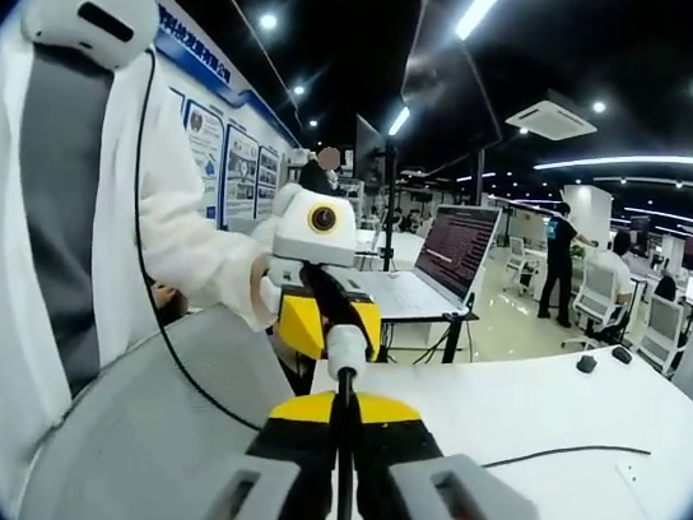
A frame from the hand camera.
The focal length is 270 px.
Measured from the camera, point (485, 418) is 0.4m away.
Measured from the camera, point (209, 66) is 1.7m away.
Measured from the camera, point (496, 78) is 2.1m away.
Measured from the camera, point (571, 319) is 2.5m away.
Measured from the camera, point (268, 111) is 3.1m away.
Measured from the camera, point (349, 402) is 0.1m away.
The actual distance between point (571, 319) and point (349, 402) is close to 3.9m.
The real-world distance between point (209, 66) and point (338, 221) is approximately 2.6m.
